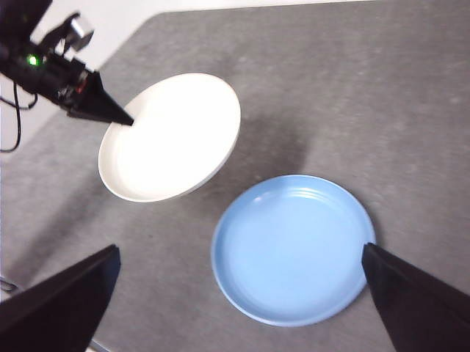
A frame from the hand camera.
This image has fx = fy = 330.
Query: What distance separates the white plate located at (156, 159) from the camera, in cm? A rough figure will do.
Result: Around 44 centimeters.
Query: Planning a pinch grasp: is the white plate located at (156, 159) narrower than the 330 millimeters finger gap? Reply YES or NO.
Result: YES
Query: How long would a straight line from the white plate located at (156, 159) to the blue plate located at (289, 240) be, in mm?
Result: Looks like 205 millimeters.
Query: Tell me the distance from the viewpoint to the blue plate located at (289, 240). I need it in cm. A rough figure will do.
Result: Maybe 43 centimeters.
